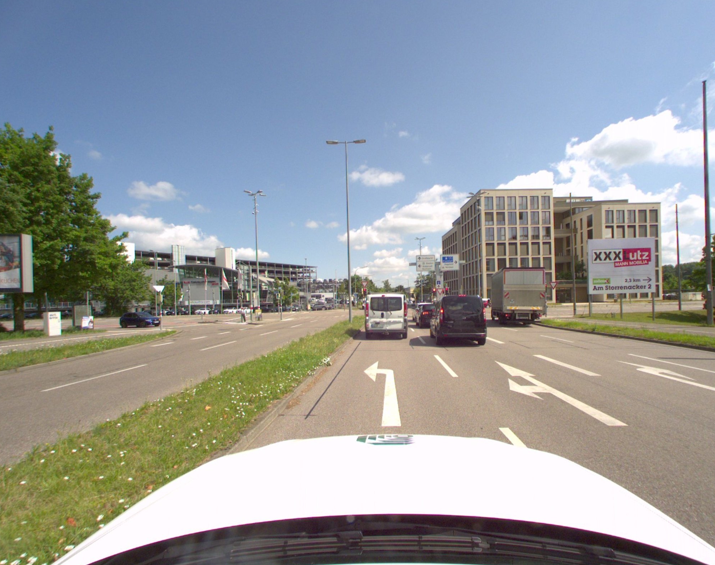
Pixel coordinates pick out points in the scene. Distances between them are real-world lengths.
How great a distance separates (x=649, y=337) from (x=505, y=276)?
973 cm

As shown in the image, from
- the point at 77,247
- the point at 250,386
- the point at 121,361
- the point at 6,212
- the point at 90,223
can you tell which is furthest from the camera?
the point at 90,223

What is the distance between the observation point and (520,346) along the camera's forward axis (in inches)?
460

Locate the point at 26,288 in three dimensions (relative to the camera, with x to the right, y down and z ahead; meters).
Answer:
(-16.13, 0.35, 18.22)

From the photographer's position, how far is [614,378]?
6434 mm

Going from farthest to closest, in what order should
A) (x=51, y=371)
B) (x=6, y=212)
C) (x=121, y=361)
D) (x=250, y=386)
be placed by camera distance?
(x=6, y=212) → (x=121, y=361) → (x=51, y=371) → (x=250, y=386)

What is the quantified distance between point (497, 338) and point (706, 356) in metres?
6.77

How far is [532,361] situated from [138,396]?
8775mm

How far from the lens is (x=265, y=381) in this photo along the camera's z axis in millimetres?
5973

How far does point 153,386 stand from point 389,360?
5.30m

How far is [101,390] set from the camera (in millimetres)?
7182

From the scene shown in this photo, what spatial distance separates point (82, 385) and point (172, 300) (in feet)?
221

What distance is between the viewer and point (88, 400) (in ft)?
20.3

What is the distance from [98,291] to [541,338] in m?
74.6

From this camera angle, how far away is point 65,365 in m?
11.4

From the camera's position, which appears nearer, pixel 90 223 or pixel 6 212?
pixel 6 212

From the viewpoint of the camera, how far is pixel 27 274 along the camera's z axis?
1830 centimetres

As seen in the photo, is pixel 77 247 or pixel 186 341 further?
pixel 77 247

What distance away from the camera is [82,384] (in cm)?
802

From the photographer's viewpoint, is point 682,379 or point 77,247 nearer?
point 682,379

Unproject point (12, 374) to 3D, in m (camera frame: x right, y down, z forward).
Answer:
(-9.66, 2.59, 10.34)

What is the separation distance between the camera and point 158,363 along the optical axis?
1054 centimetres

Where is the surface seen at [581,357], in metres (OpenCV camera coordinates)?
(6.25, 2.05, 9.13)
